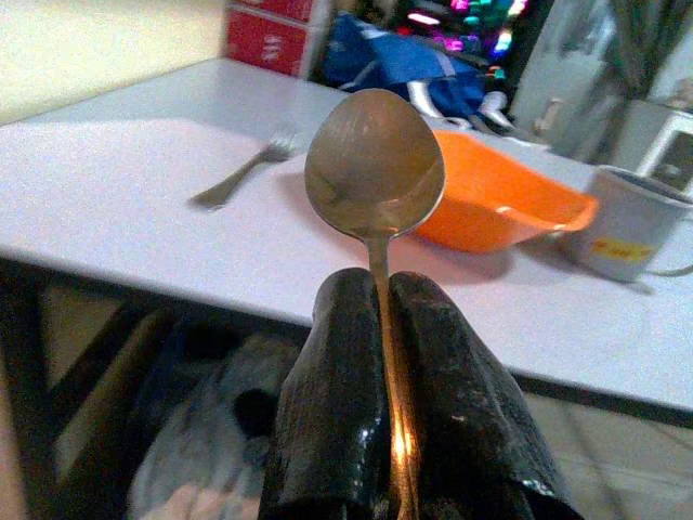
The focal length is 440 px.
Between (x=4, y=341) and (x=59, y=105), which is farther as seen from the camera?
(x=59, y=105)

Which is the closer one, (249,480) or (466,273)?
(466,273)

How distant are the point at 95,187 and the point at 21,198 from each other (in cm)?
4.1

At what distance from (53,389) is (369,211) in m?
0.345

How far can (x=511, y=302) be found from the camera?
0.977ft

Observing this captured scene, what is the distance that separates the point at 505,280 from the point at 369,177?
0.230 metres

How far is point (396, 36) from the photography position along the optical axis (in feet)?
2.893

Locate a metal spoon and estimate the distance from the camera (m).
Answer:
(373, 163), 0.129 m

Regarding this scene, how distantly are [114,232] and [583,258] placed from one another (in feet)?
1.213

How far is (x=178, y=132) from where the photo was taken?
405mm

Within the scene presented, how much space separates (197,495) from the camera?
546mm

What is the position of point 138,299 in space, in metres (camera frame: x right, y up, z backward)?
(-0.103, -0.022, -0.217)

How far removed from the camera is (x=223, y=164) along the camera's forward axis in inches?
14.53

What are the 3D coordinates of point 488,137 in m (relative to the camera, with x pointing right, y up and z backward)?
(0.283, 0.232, -0.861)

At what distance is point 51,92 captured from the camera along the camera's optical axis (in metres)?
0.363

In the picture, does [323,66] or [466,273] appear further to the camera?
[323,66]

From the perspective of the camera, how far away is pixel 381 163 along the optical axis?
129mm

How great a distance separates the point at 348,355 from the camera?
65mm
